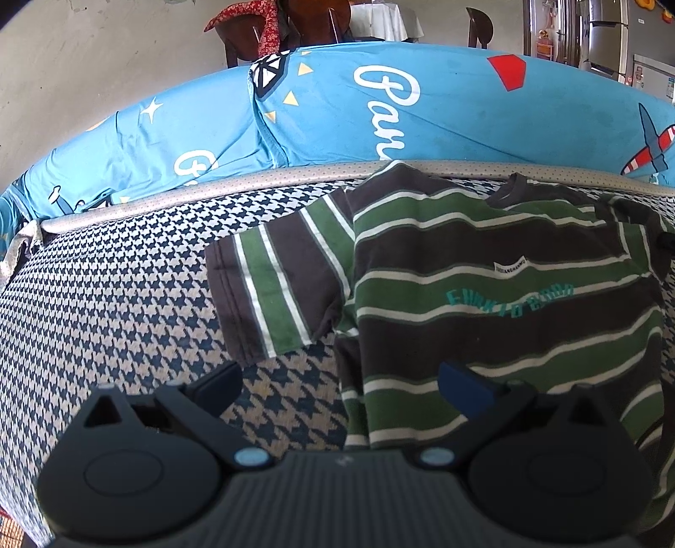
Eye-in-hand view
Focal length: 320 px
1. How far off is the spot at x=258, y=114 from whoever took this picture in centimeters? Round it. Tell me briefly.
About 37 cm from the camera.
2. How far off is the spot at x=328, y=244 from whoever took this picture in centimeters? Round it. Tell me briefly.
About 30 cm from the camera.
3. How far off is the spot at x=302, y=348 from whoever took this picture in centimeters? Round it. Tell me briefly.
About 24 cm from the camera.
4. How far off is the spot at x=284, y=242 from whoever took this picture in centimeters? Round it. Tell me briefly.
About 31 cm from the camera.
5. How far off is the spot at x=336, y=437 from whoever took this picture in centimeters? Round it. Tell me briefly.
About 19 cm from the camera.
